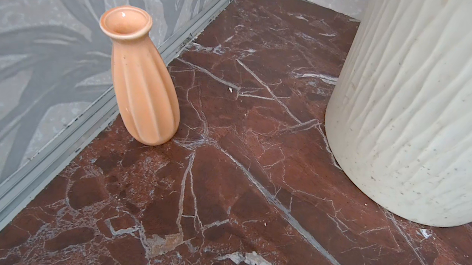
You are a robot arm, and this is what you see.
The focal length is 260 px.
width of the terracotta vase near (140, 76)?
47 millimeters.

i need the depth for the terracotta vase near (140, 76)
217 millimeters.

